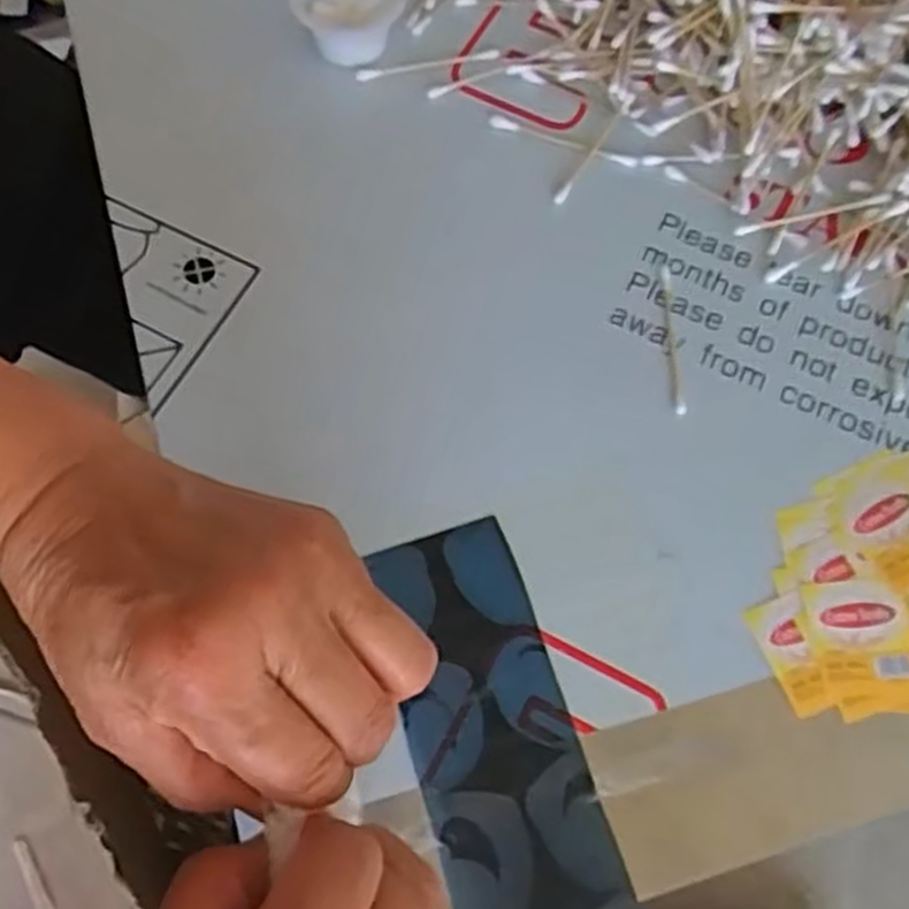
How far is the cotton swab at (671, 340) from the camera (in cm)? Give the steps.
Opposite edges: (662, 265), (679, 416)
Physical size ≈ 6.6 cm
Size in the image = sqrt((679 - 662)^2 + (416 - 265)^2) = 152 px
Focal length ≈ 910 px
Depth = focal length * physical size / size in the image = 910 * 6.6 / 152 = 39.5 cm
